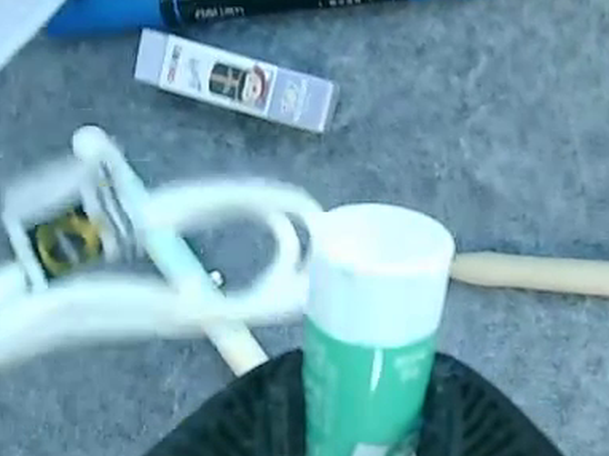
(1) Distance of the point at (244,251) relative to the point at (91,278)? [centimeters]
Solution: 5.6cm
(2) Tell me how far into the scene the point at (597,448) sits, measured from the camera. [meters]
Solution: 0.239m
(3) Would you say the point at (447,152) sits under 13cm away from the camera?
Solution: No
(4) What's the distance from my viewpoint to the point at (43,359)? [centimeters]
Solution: 27.4cm
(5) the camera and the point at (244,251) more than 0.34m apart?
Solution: No
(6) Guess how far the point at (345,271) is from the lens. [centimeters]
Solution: 10.6cm
